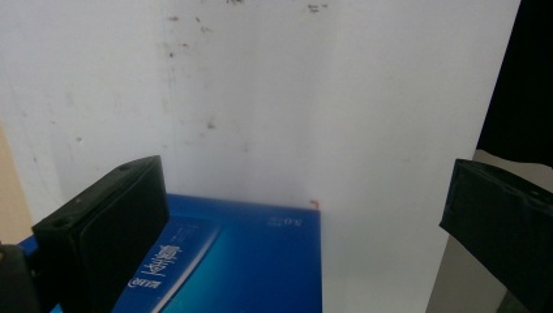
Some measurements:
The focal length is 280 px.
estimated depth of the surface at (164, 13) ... 25.5cm
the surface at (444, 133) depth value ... 26.4cm
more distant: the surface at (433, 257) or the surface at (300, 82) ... the surface at (433, 257)
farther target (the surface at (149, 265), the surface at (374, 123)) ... the surface at (374, 123)
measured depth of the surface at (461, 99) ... 25.2cm
